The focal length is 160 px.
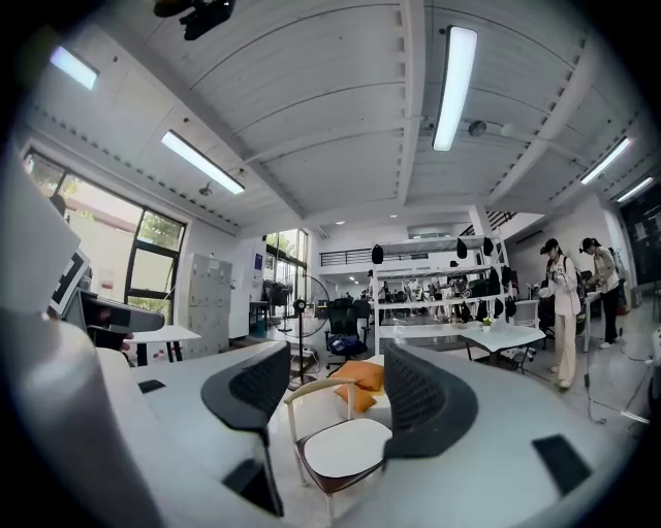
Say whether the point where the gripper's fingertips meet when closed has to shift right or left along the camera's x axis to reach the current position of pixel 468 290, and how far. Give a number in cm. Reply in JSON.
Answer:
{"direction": "right", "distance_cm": 203.9}

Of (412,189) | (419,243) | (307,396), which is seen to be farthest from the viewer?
(412,189)

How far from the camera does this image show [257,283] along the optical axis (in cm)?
463.2

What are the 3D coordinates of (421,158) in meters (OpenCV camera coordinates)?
(1.294, -1.550, 1.863)

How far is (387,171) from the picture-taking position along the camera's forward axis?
87.42 inches

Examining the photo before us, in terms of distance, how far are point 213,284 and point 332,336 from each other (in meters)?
2.578

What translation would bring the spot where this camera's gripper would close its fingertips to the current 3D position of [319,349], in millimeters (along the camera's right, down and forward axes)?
(-267, 1613, 2708)

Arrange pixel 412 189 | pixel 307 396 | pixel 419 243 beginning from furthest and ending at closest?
pixel 412 189, pixel 419 243, pixel 307 396

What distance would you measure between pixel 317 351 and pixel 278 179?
3194mm

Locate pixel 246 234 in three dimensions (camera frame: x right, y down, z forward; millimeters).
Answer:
(-2352, -781, 3860)

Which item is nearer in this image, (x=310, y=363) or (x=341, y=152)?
(x=341, y=152)

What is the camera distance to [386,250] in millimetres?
2509

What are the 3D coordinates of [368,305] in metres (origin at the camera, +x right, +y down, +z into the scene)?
(0.838, 1.030, 3.689)

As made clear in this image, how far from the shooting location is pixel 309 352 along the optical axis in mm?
2618

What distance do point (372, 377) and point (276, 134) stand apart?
298.6 centimetres

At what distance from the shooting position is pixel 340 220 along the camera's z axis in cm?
316.9

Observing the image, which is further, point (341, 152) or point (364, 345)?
point (364, 345)

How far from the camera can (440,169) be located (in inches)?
79.28

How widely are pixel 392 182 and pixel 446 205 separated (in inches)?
48.23

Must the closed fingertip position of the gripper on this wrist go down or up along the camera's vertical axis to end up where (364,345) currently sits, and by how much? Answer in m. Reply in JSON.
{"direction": "down", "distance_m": 1.201}

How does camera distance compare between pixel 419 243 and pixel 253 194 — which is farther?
pixel 253 194

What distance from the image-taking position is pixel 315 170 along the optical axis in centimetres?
221.9

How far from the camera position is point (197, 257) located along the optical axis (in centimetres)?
243.0

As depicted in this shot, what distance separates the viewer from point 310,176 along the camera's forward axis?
2354 millimetres

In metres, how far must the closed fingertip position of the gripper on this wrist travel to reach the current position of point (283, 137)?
2.299

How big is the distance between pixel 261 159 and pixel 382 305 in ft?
8.887

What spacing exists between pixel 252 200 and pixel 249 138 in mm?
1476
